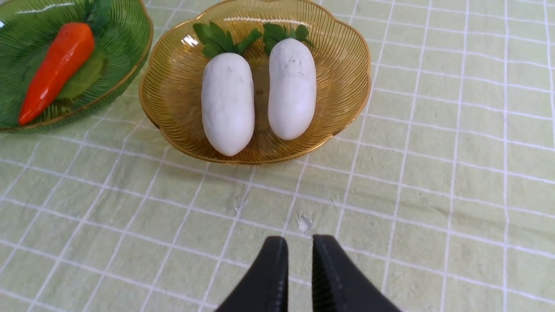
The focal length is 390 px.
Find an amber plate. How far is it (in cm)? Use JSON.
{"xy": [172, 80], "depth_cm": 45.5}
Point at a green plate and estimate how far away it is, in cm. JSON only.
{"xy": [33, 18], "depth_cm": 52.1}
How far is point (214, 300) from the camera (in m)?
0.33
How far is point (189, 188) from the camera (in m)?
0.39
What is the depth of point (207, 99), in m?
0.39
